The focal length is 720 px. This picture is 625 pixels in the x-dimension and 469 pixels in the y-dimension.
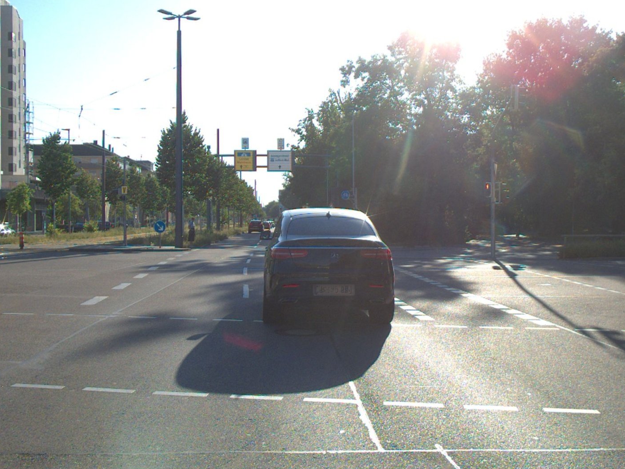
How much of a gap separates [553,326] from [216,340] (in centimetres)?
516

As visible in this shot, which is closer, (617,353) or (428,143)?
(617,353)

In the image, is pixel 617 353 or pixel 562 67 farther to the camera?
pixel 562 67

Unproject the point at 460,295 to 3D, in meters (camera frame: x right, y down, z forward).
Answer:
(3.16, 1.23, 15.34)

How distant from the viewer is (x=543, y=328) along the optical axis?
35.3 ft

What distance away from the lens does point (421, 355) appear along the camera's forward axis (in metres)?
8.64

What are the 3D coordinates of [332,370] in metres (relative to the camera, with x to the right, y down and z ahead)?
(0.22, 1.38, 7.70)

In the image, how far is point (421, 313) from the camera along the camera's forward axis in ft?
40.7

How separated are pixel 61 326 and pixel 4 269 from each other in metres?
13.2

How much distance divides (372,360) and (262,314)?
4.06 meters

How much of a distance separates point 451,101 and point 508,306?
1901 inches

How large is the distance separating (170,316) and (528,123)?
2075 inches

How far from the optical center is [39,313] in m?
11.9

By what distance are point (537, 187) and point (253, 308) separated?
56.8 metres

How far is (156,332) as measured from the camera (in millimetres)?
10117

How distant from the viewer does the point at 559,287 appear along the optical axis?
1700cm

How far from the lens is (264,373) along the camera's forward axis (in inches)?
297

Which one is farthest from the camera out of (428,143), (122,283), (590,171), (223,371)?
(428,143)

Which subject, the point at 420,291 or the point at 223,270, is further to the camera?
the point at 223,270

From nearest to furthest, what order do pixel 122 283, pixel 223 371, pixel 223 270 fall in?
pixel 223 371, pixel 122 283, pixel 223 270

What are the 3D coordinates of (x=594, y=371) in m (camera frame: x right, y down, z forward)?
(3.07, 1.41, 7.86)

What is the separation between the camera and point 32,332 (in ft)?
32.6

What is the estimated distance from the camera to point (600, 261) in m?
26.0
